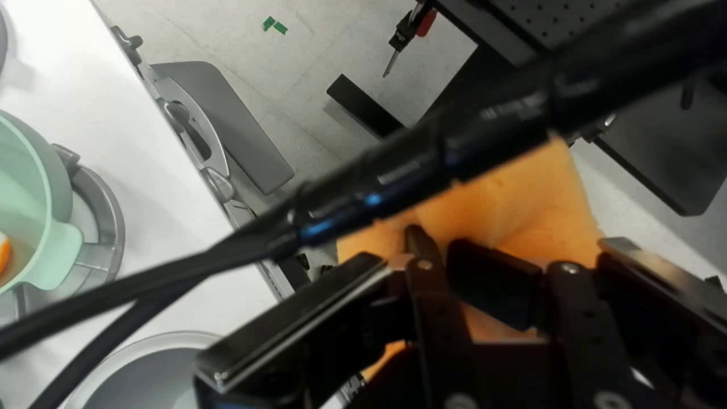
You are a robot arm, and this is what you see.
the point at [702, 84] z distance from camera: 55.9cm
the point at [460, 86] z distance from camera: 69.9cm
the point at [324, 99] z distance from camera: 125.5cm
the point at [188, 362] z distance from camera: 30.2cm
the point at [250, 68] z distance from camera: 124.2cm
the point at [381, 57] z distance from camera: 128.1cm
